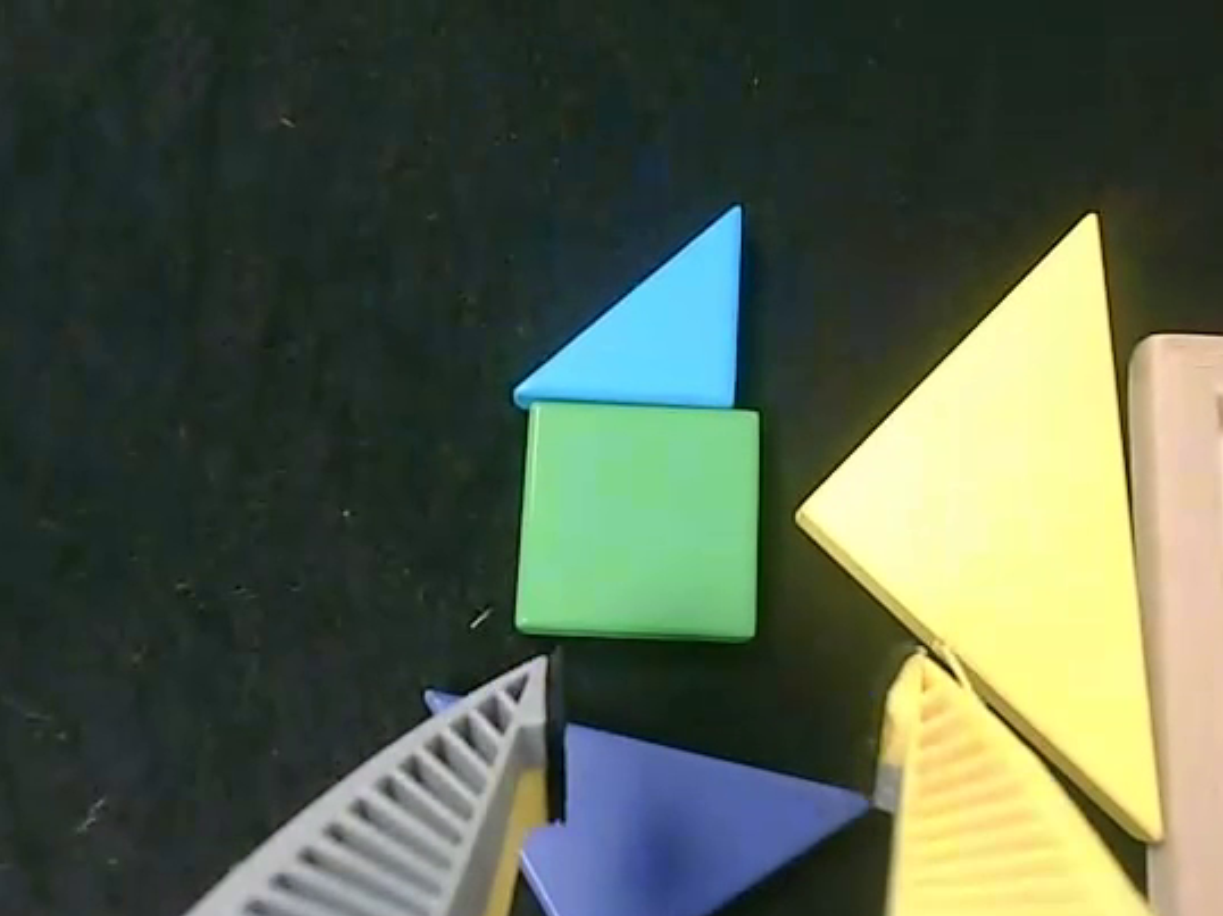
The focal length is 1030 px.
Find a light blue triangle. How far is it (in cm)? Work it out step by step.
Position in the image: (658, 332)
Opposite edges: (622, 299), (712, 405)
Size in pixels = sqrt((712 - 622)**2 + (405 - 299)**2) = 139 px
True size ~ 2.3 cm
Distance from the camera = focal length * true size / size in pixels = 1030 * 2.3 / 139 = 17.0 cm
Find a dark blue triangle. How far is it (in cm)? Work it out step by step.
Position in the image: (667, 842)
Opposite edges: (624, 737), (732, 900)
Size in pixels = sqrt((732 - 624)**2 + (900 - 737)**2) = 196 px
True size ~ 2.7 cm
Distance from the camera = focal length * true size / size in pixels = 1030 * 2.7 / 196 = 14.2 cm
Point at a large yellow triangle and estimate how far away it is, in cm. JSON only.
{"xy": [1008, 512], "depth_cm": 15.6}
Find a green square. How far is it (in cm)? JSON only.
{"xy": [639, 517], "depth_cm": 15.4}
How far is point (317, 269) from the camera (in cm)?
18.0
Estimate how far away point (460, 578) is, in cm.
16.8
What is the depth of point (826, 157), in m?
0.182
